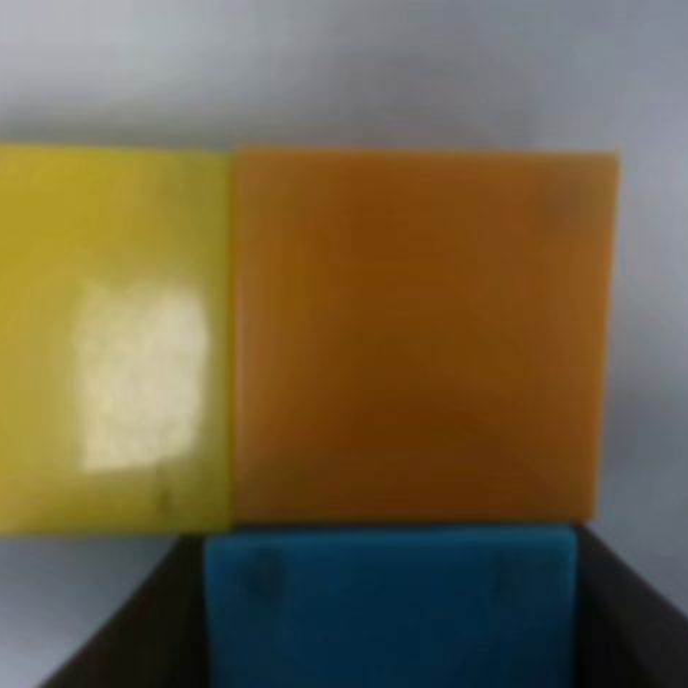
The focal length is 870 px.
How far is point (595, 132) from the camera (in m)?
0.122
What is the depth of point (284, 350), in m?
0.092
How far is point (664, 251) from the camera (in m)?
0.125
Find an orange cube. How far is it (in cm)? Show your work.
Position in the image: (420, 294)
Opposite edges: (237, 337), (605, 337)
Span in the image = 605 - 237 = 368 px
Physical span ≈ 4.0 cm
Distance = focal length * physical span / span in the image = 870 * 4.0 / 368 = 9.5 cm
